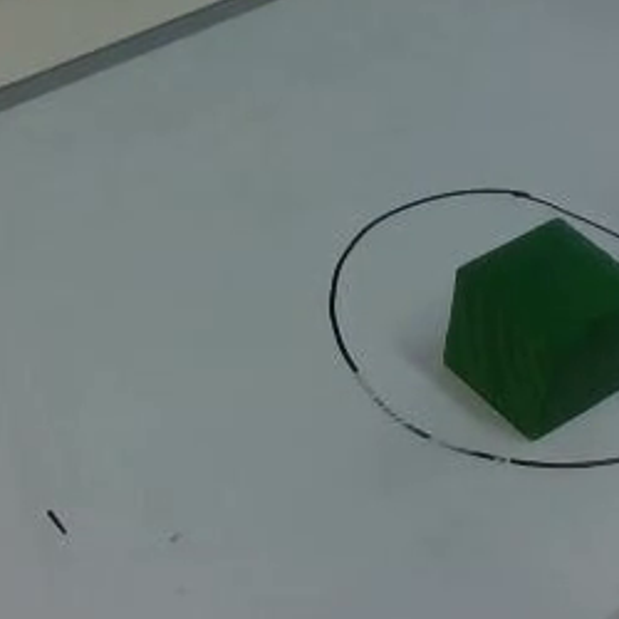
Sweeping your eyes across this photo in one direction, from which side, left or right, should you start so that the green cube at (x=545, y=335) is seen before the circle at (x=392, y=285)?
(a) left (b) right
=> b
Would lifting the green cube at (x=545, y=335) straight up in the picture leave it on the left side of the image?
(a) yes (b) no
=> b
